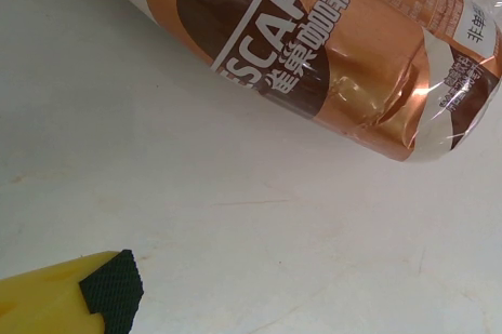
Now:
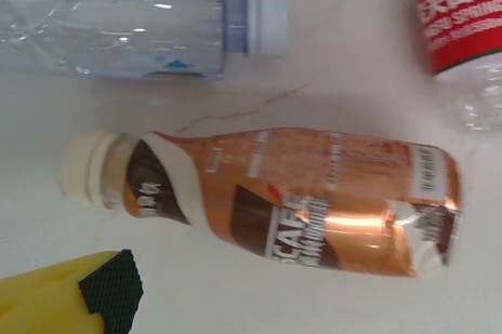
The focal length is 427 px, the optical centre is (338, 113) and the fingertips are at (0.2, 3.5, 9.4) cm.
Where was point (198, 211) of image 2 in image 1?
out of view
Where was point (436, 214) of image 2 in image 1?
[471, 75]
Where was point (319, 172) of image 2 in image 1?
out of view
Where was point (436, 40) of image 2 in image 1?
out of view
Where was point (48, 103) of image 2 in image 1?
out of view
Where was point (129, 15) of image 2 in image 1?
out of view
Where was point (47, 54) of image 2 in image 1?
out of view
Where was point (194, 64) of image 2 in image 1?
out of view
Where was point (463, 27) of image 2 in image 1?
out of view
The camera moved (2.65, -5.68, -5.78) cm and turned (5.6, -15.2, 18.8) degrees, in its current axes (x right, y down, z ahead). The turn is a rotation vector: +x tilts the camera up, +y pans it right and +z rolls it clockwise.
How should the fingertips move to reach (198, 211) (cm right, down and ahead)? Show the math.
In image 1: out of view, so can't triangulate
Depth by eye ≈ 16.9 cm
Right of the camera = (x - centre x) * depth / focal length = (198 - 338) * 16.9 / 427 = -5.5 cm
Down from the camera = (y - centre y) * depth / focal length = (211 - 113) * 16.9 / 427 = 3.9 cm
Offset = (right, down, depth) - fingertips = (-5.5, 3.9, 16.9) - (0.2, 3.5, 9.4) = (-5.7, 0.4, 7.5) cm
Between the fingers? no
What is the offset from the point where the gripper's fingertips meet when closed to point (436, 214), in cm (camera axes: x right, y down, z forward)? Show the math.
In image 1: (471, 75)
Lens distortion: small
Corrected for the turn = (471, 75) rotated by (-5.6, 15.2, -18.8) degrees = (590, 49)
Disparity in y = 49 - 214 = -165 px
Pixels from centre = 49 - 113 = -64 px
Depth = (focal length * move down - pixels from centre * move ahead) / disparity = (427 * (-5.68) - (-64) * (-5.78)) / (-165) = (-2425.36 - 369.92) / (-165) = -2795.28 / (-165) = 16.9 cm
Right of the camera = (x - centre x) * depth / focal length = (436 - 338) * 16.9 / 427 = 3.9 cm
Down from the camera = (y - centre y) * depth / focal length = (214 - 113) * 16.9 / 427 = 4.0 cm
Offset = (right, down, depth) - fingertips = (3.9, 4.0, 16.9) - (0.2, 3.5, 9.4) = (3.7, 0.5, 7.5) cm
Between the fingers? no
